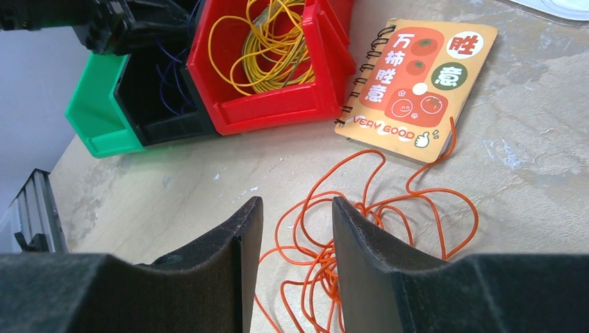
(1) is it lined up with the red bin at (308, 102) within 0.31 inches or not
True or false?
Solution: False.
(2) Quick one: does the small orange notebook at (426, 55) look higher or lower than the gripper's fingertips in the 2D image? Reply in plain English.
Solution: In the 2D image, the small orange notebook at (426, 55) appears higher than the gripper's fingertips.
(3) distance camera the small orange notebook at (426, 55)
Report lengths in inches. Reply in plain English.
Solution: In this image, the depth of the small orange notebook is roughly 8.5 inches.
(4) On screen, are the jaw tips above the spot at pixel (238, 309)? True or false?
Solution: True.
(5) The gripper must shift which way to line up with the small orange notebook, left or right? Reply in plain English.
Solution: Horizontally, the small orange notebook is offset from the gripper to the right.
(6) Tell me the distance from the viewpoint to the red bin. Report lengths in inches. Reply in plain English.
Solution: The red bin has a depth from the camera of 8.8 inches.
